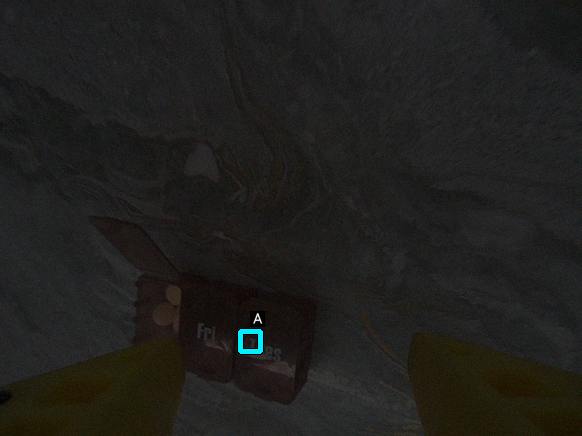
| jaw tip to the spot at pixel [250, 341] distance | 5.6 centimetres |
